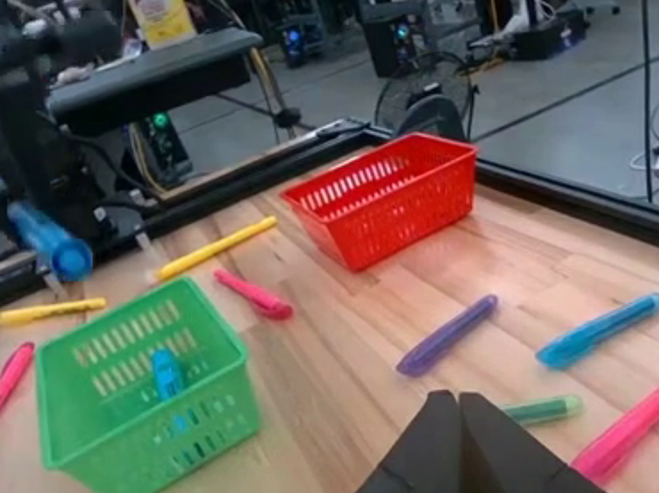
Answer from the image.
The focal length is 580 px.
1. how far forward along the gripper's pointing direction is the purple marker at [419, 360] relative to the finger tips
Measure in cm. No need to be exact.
approx. 23 cm
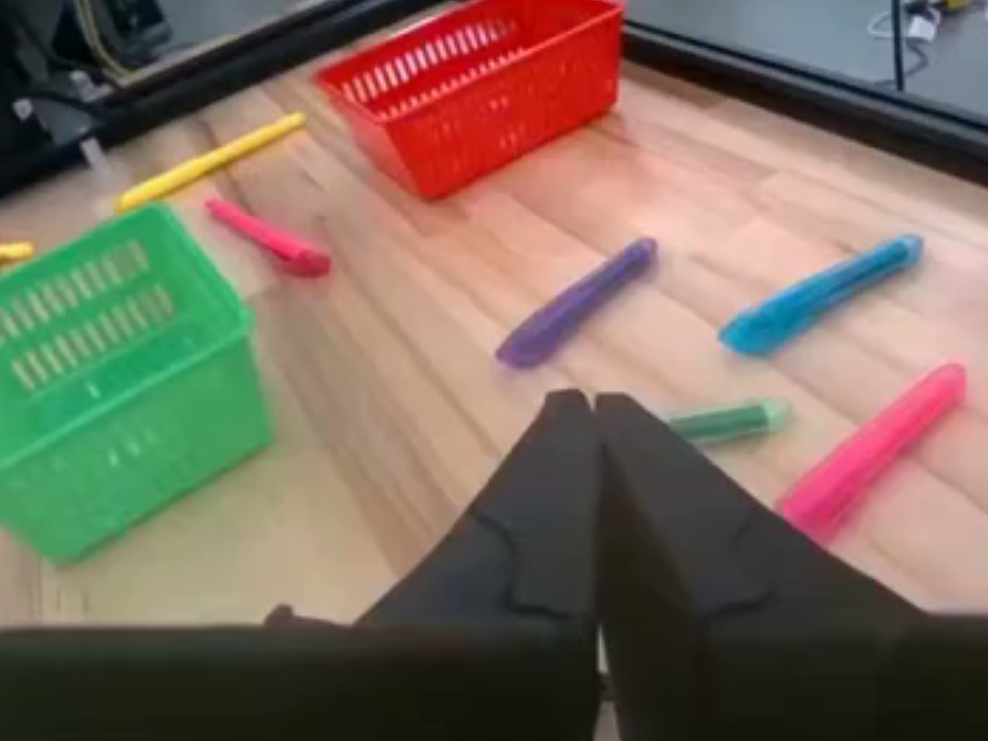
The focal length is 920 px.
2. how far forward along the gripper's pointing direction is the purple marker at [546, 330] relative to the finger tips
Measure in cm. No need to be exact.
approx. 23 cm
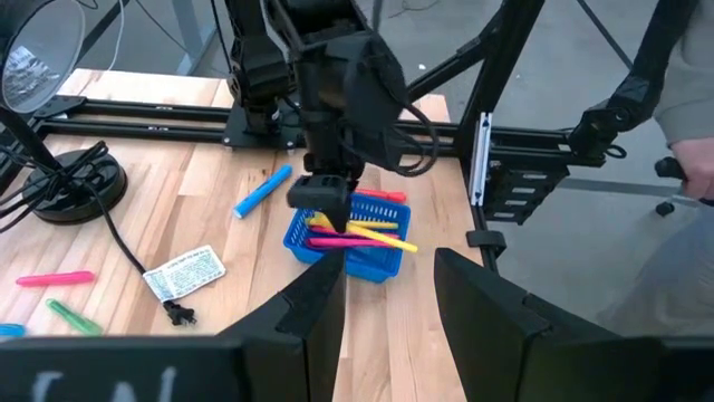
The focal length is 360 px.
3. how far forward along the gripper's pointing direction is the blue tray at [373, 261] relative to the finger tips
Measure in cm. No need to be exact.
approx. 36 cm
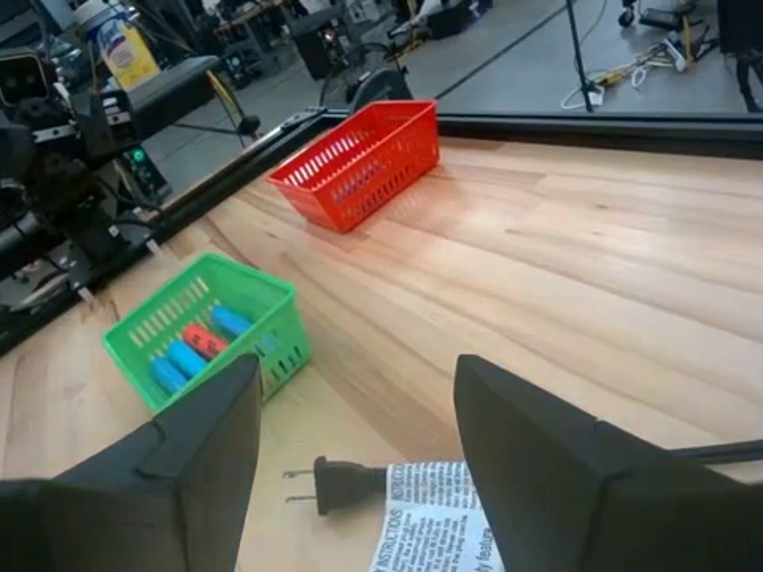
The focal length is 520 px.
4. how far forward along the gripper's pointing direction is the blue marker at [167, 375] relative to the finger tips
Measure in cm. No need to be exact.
approx. 25 cm
